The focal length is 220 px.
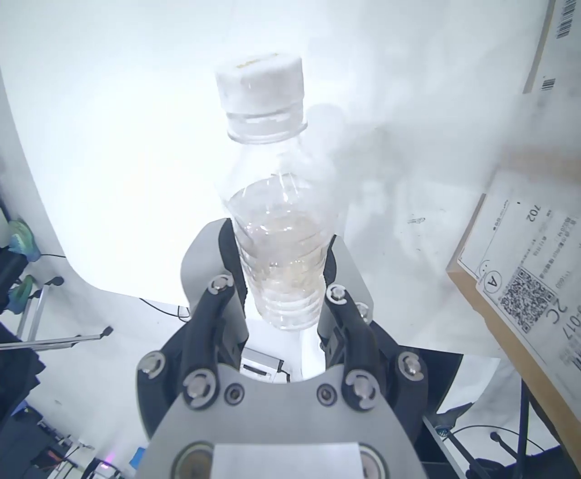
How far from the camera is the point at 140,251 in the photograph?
10.23 inches

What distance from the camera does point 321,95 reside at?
15.2cm

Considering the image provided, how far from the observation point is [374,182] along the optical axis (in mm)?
171

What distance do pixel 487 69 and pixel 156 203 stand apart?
0.29 metres

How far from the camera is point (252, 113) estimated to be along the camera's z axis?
7.9cm

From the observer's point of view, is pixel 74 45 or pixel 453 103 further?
pixel 74 45

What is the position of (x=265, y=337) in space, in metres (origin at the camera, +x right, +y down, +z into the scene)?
(-0.090, 0.532, 1.193)

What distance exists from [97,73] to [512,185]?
341mm

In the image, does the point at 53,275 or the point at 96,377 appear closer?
the point at 53,275

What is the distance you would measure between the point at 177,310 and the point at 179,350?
1.37m

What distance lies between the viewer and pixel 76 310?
4.750 ft

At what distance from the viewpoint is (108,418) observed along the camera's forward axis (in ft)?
7.26

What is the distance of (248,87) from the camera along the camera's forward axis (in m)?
0.07

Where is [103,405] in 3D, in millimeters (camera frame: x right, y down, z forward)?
(-1883, 1727, 2094)

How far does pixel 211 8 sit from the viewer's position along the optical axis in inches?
5.49

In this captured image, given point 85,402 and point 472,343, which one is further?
point 85,402

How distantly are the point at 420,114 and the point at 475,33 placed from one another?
0.184 feet

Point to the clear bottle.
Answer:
[273,191]
